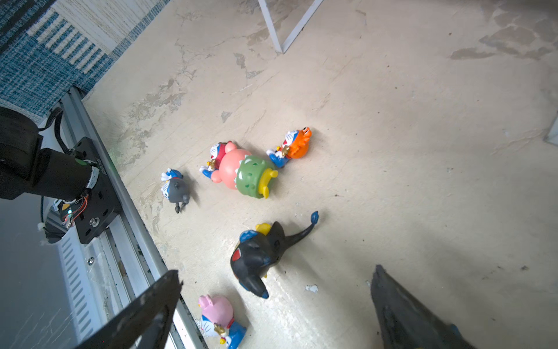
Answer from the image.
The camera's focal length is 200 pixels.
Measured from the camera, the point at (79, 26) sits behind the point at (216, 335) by 27 cm.
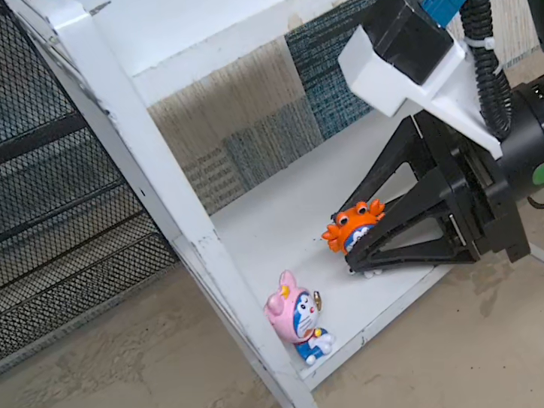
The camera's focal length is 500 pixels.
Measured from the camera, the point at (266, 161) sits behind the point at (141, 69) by 55 cm.
